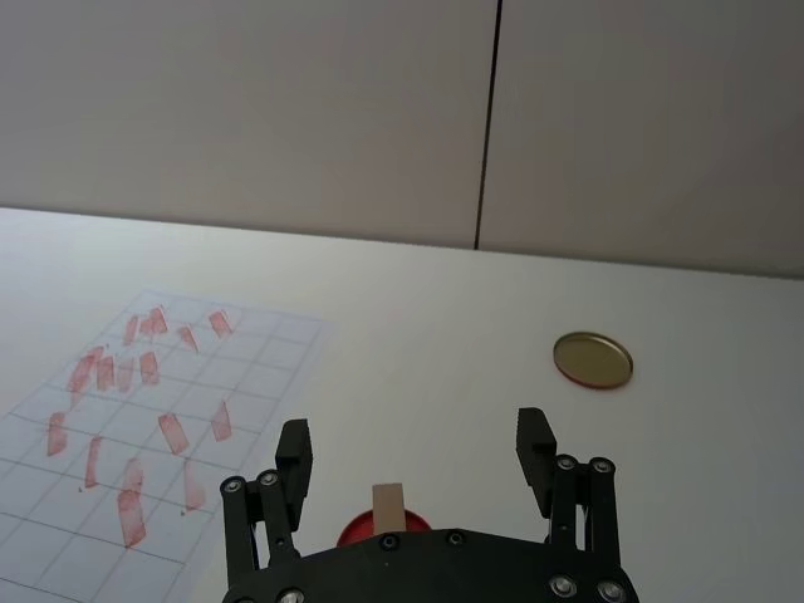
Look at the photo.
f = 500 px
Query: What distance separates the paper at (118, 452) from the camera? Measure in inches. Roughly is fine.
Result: 14 in
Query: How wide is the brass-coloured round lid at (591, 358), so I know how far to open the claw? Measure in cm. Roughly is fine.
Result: 6 cm
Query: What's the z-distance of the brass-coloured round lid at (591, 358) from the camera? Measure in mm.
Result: 414 mm
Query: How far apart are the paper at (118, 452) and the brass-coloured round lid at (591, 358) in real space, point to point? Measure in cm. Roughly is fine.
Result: 37 cm
